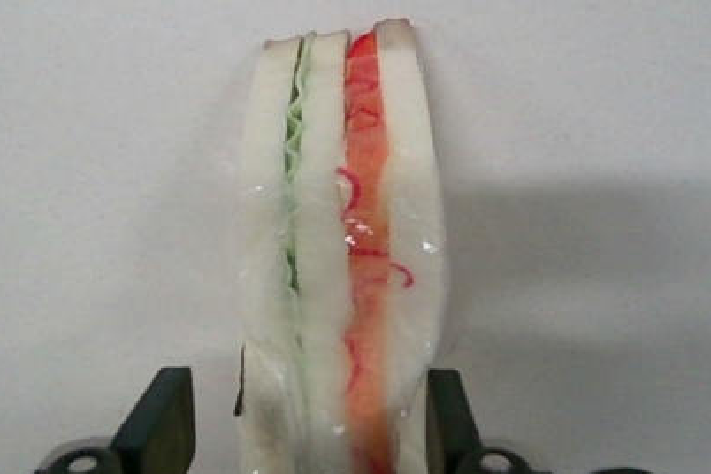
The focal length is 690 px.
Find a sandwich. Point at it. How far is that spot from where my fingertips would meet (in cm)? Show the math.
Where the fingertips would meet: pixel (312, 398), depth ≈ 16.3 cm
Sandwich: pixel (342, 276), depth ≈ 16.0 cm
Forward = object depth - fingertip depth = 16.0 - 16.3 = -0.3 cm
Right of the fingertips ≈ 0.7 cm
Down from the fingertips ≈ -3.0 cm
Total distance = √(forward² + right² + down²) = √((-0.3)² + 0.7² + (-3.0)²) = 3.1 cm
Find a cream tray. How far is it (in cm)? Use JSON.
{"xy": [678, 11], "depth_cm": 20.8}
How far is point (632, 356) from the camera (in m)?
0.22
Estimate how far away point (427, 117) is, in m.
0.18
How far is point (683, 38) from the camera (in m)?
0.21
